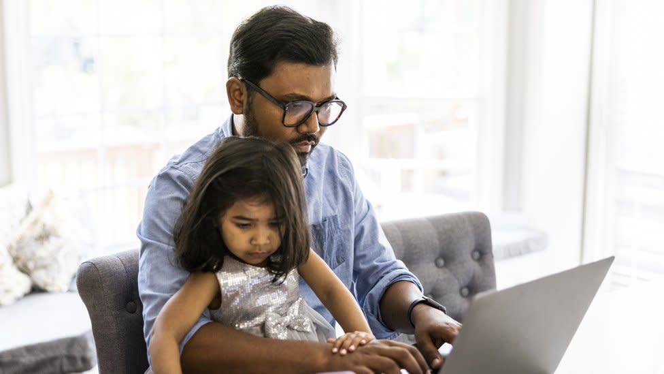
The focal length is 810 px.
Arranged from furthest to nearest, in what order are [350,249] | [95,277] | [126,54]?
1. [126,54]
2. [350,249]
3. [95,277]

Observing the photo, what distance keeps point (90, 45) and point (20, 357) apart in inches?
57.2

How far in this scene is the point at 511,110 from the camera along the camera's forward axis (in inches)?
157

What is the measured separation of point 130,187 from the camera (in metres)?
3.68

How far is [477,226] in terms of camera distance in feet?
7.36

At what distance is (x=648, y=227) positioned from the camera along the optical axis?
3779 millimetres

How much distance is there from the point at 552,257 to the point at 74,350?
2353mm

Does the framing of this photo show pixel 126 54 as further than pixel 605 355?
Yes

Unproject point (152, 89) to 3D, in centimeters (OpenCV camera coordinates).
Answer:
(-81, -44, 365)

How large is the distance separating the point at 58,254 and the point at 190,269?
183cm

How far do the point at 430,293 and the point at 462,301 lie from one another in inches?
4.6

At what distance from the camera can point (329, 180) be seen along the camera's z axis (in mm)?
1888

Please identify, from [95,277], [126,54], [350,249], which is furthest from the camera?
[126,54]

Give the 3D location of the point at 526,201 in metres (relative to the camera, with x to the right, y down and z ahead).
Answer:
(0.96, 0.07, 4.00)

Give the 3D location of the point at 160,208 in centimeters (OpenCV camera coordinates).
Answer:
(-33, 4, 154)

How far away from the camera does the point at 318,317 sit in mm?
1634

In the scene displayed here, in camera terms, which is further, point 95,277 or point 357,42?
point 357,42

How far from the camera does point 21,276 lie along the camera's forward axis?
3029 millimetres

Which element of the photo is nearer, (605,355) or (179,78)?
(605,355)

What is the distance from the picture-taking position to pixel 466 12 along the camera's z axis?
3.95 m

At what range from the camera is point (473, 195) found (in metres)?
4.10

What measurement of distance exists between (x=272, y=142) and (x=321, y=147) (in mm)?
424

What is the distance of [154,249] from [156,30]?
231 centimetres
